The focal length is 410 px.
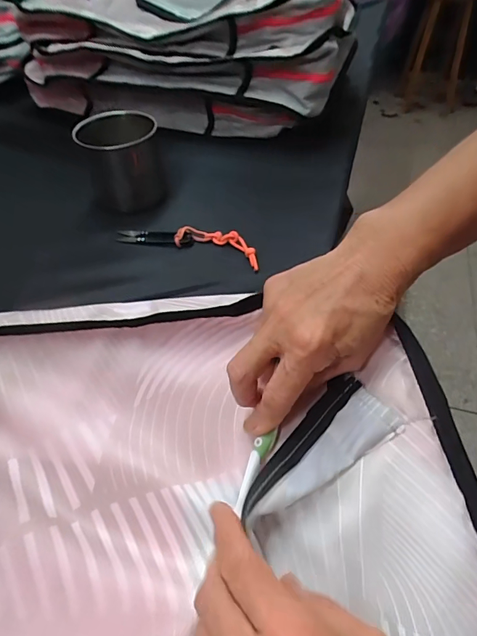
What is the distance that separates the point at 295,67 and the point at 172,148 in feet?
0.680

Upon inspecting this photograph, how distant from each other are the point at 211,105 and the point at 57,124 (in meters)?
0.277

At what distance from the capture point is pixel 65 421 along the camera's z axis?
28.4 cm

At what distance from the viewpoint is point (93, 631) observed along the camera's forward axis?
0.221m

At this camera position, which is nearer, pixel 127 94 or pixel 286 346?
pixel 286 346

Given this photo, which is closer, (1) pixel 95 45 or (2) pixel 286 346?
(2) pixel 286 346

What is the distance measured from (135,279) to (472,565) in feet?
1.295

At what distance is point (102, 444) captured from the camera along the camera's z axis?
0.279m

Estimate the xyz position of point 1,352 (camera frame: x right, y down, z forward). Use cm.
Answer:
(-17.7, 2.6, 30.6)

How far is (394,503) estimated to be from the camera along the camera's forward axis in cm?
23.6

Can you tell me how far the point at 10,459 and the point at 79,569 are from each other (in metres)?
0.090

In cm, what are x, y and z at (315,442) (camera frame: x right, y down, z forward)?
(4.9, 8.0, 26.4)

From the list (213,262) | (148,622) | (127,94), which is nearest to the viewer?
(148,622)

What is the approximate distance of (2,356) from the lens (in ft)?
1.000

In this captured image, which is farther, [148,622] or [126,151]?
[126,151]

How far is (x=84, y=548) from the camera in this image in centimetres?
24.8

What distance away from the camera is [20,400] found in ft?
0.956

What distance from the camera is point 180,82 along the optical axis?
0.614 meters

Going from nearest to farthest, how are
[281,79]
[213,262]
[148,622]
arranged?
[148,622], [213,262], [281,79]

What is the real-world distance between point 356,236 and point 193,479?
196mm

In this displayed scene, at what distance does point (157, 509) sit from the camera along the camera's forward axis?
0.262 meters

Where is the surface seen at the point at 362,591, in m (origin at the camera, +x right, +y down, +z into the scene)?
(0.070, 0.155, 0.233)

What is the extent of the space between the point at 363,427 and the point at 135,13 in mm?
866
